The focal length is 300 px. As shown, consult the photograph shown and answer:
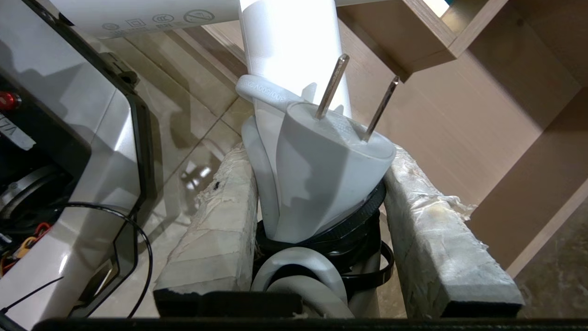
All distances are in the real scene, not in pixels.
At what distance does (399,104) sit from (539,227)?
0.852 ft

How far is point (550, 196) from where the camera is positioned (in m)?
0.429

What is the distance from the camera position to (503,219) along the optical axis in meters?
0.465

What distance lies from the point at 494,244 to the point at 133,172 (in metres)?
0.560

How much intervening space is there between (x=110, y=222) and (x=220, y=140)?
290 millimetres

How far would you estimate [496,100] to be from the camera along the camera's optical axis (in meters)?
0.484

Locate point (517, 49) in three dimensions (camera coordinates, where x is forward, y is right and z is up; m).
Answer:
(0.474, 0.355, 0.185)

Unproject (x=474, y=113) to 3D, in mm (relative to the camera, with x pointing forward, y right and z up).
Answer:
(483, 290, 83)

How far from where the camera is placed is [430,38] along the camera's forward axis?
0.359m

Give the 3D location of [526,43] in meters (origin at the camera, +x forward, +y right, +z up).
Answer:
(0.469, 0.366, 0.192)

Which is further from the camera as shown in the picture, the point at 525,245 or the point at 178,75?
the point at 178,75

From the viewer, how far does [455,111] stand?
478 millimetres

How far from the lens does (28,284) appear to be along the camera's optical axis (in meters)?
0.444

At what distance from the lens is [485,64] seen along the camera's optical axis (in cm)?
47.4

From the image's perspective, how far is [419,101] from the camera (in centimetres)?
46.9

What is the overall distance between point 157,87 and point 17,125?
28.4 cm

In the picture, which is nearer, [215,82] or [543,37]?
[543,37]

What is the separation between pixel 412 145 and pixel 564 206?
0.214 meters

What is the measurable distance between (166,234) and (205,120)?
0.274 metres

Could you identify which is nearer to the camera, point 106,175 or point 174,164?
point 106,175

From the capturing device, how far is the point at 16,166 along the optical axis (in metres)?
0.438
